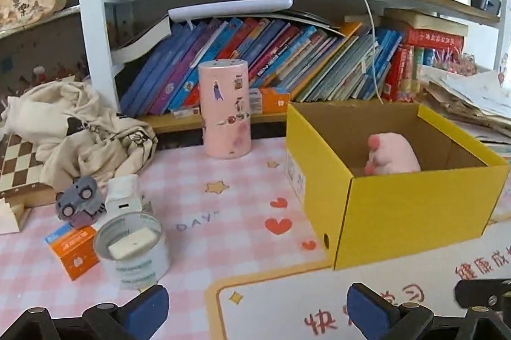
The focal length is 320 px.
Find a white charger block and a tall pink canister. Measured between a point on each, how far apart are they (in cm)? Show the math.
White charger block: pixel (124, 195), depth ≈ 35.1 cm
Tall pink canister: pixel (225, 107), depth ≈ 49.7 cm
Gap across the image ≈ 18.2 cm
Depth gap = 49.7 - 35.1 = 14.6 cm
Distance = sqrt(gap across the image^2 + depth gap^2) = sqrt(18.2^2 + 14.6^2) = 23.3 cm
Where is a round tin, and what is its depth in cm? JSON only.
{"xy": [134, 254], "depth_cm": 30.7}
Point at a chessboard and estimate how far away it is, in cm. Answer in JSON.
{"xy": [19, 169], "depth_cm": 42.5}
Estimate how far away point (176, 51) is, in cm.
57.0
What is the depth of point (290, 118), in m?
0.438
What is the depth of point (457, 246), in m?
0.366
